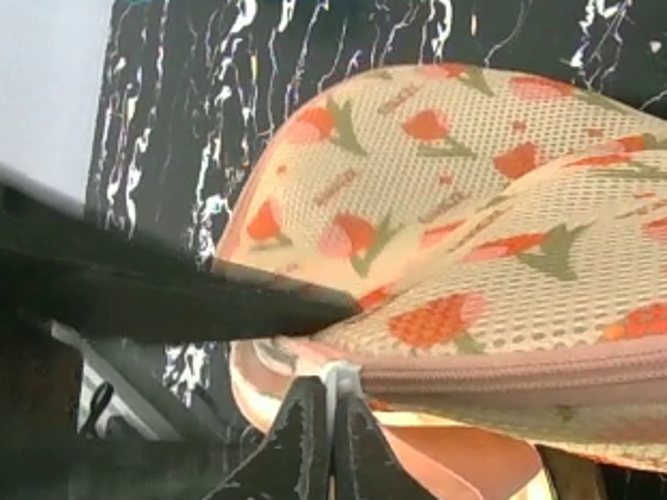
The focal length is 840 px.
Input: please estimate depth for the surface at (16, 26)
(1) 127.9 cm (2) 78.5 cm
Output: 2
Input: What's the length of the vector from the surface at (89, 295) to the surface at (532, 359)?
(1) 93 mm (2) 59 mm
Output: 1
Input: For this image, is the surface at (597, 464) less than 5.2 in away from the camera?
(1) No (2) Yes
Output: 1
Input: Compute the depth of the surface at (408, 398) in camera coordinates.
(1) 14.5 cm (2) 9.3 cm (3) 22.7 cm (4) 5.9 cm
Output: 1
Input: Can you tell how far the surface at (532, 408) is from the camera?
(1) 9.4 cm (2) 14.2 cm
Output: 2
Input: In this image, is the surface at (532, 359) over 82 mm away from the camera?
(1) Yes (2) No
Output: 1
